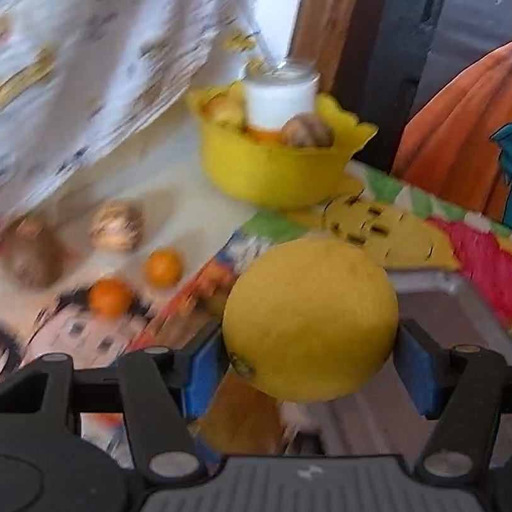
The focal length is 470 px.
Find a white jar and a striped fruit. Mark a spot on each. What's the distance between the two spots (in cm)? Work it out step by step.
White jar: at (278, 99), depth ≈ 47.0 cm
Striped fruit: at (116, 226), depth ≈ 37.7 cm
Gap in the image plane ≈ 18.5 cm
Depth gap = 47.0 - 37.7 = 9.3 cm
Distance = √(gap in the image plane² + depth gap²) = √(18.5² + 9.3²) = 20.7 cm
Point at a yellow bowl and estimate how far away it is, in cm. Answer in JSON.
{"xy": [276, 168], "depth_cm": 47.4}
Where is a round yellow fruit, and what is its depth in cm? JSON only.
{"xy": [310, 320], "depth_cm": 12.4}
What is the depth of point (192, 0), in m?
0.436
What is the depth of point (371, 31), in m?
0.792
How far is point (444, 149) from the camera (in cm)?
84.6
